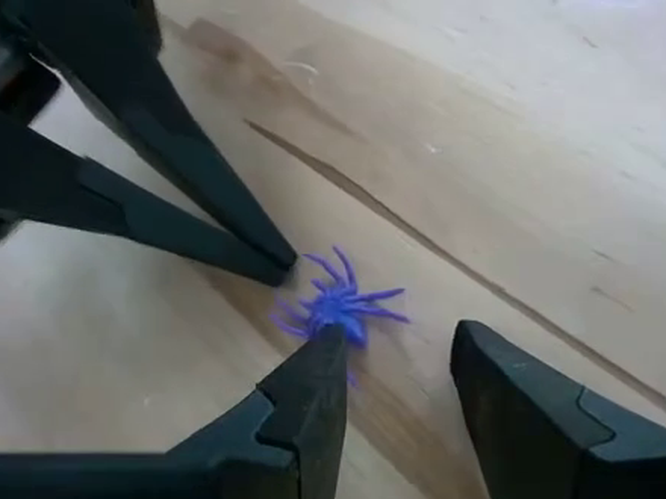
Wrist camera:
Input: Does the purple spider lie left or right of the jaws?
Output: left
